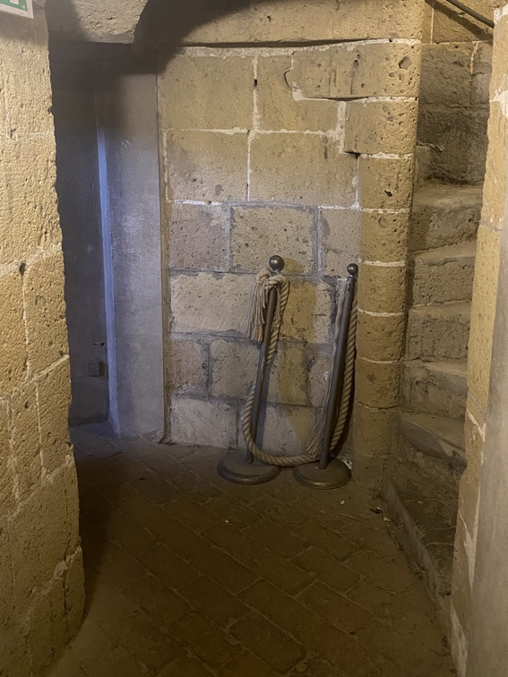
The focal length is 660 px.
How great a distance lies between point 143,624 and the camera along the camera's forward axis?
2.58m

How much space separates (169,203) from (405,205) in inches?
49.6

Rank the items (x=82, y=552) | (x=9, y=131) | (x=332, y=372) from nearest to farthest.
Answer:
(x=9, y=131), (x=82, y=552), (x=332, y=372)

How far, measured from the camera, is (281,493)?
136 inches

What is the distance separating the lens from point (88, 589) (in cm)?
274

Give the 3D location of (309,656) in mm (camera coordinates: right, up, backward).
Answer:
(198, -1130, -2451)

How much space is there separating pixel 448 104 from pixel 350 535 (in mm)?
2436

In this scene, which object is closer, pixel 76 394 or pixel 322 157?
pixel 322 157

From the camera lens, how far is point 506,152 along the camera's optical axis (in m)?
1.72

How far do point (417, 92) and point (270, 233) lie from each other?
1010 mm

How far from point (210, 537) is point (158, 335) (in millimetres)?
1206

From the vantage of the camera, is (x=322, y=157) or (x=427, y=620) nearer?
(x=427, y=620)

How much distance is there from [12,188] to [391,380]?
7.00 ft

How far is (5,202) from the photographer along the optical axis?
1868 millimetres

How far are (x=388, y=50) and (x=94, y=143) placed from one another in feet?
5.47

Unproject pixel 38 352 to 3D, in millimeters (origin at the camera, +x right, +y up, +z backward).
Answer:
(-679, -42, -2093)

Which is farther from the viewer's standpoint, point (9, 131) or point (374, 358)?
point (374, 358)

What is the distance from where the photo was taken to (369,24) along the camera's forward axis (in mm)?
2869

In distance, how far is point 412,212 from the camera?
129 inches

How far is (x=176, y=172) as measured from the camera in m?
3.50

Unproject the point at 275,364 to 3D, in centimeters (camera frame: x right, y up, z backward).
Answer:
(12, -14, -371)

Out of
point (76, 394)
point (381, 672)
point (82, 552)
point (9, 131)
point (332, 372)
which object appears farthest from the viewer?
point (76, 394)

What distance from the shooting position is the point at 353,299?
11.1 ft
